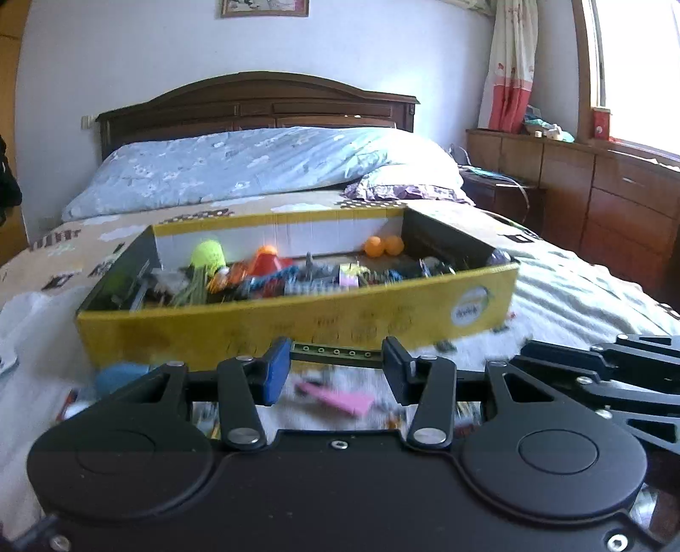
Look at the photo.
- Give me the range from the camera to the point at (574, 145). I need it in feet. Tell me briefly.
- 4.0 feet from the camera.
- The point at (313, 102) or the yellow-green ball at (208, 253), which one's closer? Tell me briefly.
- That would be the yellow-green ball at (208, 253).
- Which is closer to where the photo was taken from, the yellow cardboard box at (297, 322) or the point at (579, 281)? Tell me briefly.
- The yellow cardboard box at (297, 322) sits closer.
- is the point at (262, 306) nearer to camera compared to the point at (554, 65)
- Yep.
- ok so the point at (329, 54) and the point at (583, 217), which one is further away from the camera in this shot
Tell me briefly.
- It would be the point at (329, 54).
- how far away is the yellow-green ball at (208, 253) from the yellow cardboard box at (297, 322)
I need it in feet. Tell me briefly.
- Straight line: 1.0 feet.
